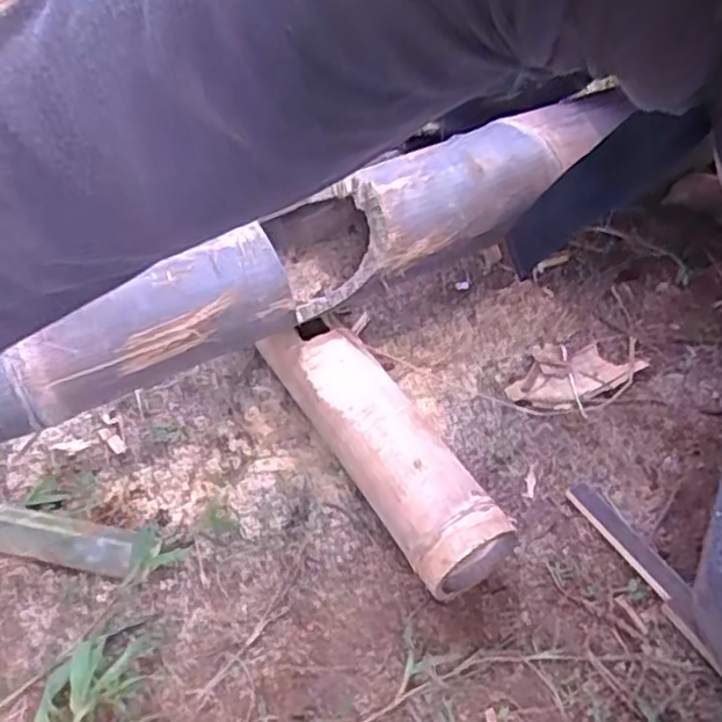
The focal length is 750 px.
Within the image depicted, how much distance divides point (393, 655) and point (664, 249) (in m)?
0.466

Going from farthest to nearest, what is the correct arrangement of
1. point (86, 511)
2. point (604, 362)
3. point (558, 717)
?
1. point (604, 362)
2. point (86, 511)
3. point (558, 717)

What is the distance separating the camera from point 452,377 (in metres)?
0.644

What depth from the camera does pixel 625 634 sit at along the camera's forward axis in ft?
1.651

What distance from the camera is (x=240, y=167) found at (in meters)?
0.234

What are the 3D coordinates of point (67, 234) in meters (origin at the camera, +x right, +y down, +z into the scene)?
(-0.092, -0.040, 0.238)

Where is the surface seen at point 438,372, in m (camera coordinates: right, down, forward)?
(0.067, 0.010, 0.646)

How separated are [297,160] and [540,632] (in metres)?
0.388

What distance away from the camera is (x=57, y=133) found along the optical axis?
0.218 metres

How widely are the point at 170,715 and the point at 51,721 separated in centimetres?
7.1

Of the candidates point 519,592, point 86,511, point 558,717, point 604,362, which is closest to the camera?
point 558,717

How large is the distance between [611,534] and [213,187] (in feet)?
1.405

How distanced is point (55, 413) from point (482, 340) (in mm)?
358

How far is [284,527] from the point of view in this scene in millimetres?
557

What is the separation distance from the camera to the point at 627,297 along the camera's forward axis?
689mm

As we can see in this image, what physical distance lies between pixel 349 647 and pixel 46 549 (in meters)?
0.232

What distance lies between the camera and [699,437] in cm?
59.5

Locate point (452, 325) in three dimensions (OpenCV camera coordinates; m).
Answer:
(0.083, -0.033, 0.677)

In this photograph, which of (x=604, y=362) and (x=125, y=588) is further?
(x=604, y=362)

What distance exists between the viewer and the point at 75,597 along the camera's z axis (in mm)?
529

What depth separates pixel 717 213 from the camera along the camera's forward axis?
737 mm

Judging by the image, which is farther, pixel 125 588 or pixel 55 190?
pixel 125 588

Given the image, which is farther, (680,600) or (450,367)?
(450,367)
